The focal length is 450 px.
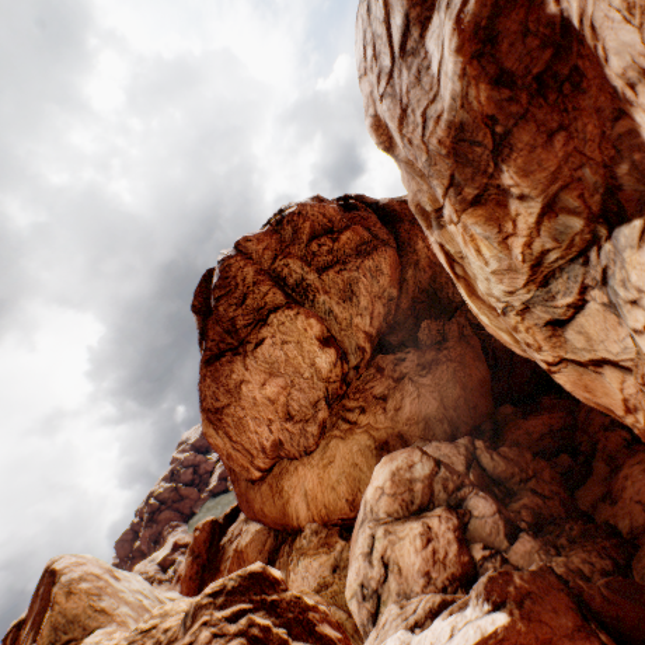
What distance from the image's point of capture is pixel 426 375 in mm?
36408

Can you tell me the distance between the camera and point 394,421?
3522 cm

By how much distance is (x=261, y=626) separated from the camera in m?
15.9

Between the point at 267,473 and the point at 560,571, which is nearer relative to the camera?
the point at 560,571

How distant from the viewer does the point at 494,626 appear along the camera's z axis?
522 inches

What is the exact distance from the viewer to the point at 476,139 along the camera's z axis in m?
10.4

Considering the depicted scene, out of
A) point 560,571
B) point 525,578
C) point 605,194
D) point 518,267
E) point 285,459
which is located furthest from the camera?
point 285,459

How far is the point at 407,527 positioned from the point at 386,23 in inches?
931

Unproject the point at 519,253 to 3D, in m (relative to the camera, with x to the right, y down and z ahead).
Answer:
(5.57, -1.96, 12.17)

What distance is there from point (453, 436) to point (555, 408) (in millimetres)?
9490

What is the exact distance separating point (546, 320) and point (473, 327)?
26.6m

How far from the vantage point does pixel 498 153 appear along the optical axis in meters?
10.1

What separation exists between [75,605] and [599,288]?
33.2 m

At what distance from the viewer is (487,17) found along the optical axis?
8060mm

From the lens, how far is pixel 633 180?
7.92m

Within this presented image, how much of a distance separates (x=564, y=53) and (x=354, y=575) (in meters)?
25.5

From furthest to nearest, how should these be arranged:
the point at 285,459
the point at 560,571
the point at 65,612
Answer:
the point at 285,459 > the point at 65,612 > the point at 560,571

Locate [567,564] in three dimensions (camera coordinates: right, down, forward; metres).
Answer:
(12.36, 12.11, 22.31)

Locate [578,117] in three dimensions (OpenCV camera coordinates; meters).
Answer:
(4.79, -3.84, 7.87)

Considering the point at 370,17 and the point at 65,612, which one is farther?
the point at 65,612

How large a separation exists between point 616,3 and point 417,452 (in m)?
25.3

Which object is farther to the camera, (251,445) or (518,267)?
(251,445)

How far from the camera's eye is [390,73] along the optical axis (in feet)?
41.8
